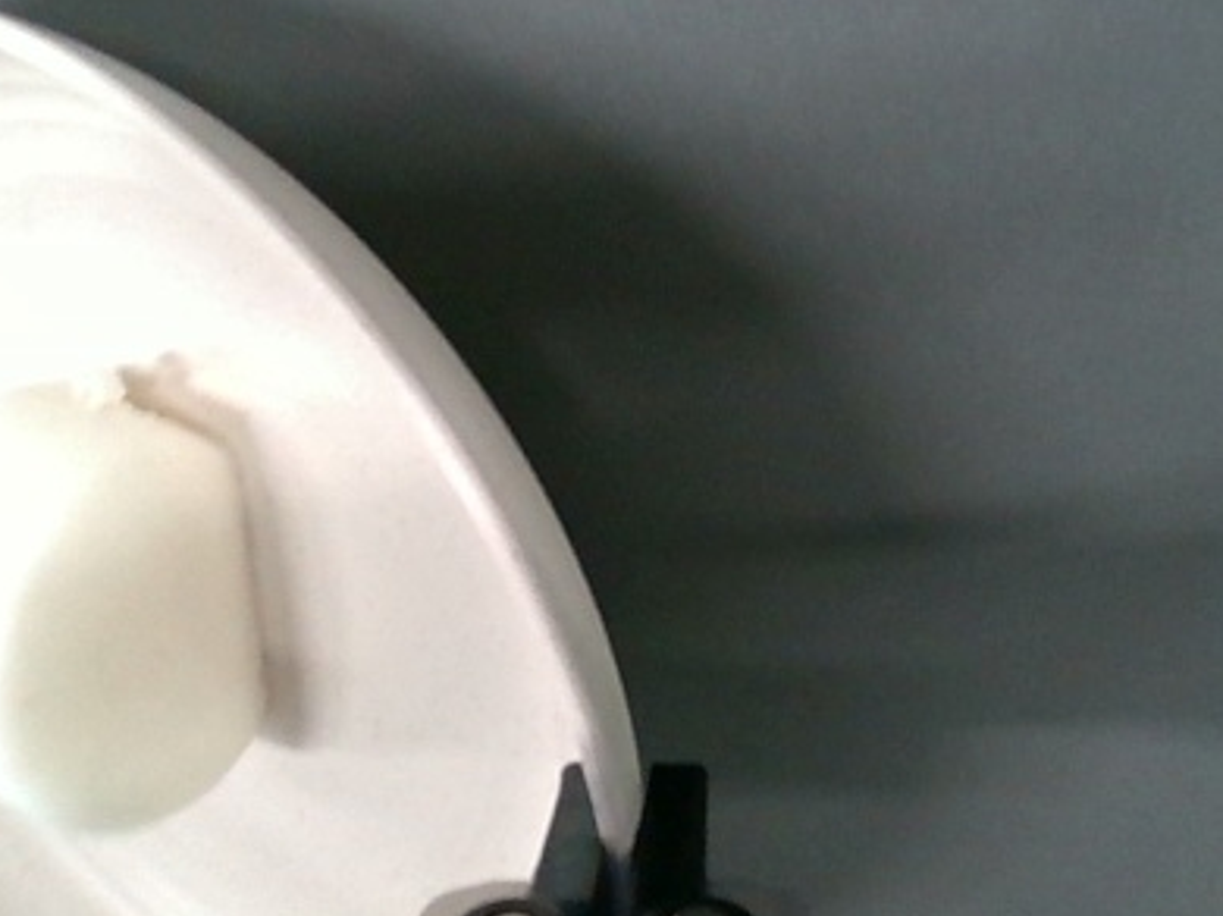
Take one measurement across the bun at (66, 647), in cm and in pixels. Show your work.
True size ≈ 6.1 cm
Edge pixels: (28, 391), (94, 831)
Size in pixels = √((94 − 28)² + (831 − 391)²) = 445 px
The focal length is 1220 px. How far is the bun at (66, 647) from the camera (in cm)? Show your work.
Distance = focal length × true size / size in pixels = 1220 × 6.1 / 445 = 16.7 cm
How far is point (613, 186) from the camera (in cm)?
15.8
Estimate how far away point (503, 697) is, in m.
0.165
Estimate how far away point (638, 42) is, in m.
0.147
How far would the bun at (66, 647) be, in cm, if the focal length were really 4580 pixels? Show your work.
Distance = focal length × true size / size in pixels = 4580 × 6.1 / 445 = 62.8 cm
